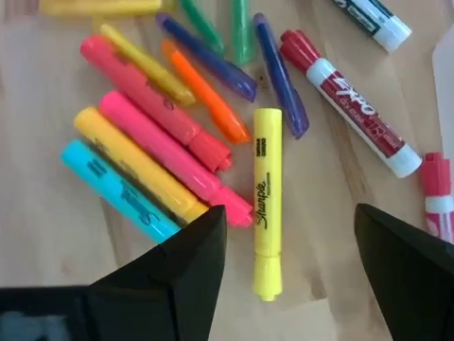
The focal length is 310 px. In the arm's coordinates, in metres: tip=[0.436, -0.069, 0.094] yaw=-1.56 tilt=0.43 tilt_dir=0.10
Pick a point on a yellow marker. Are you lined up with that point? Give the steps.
Yellow marker: at (267, 201)
Spot straight below the gripper: (288, 206)
Error right in the picture ≈ -0.014 m
Error up in the picture ≈ 0.003 m
Picture right, in the arm's axes = (cos(yaw), sin(yaw)) = (cos(-1.56), sin(-1.56)) = (0.011, -1.000)
Picture up, in the arm's axes = (-sin(yaw), cos(yaw)) = (1.000, 0.011)
Move = error right × picture right + error up × picture up = -0.014 × (0.011, -1.000) + 0.003 × (1.000, 0.011) = (0.003, 0.014) m
New position = tip + move = (0.436, -0.069) + (0.003, 0.014) = (0.439, -0.055) m
Length of the move = √(0.003² + 0.014²) = 0.014 m
Lined up (within 0.02 m)? 0.014 < 0.02, so yes
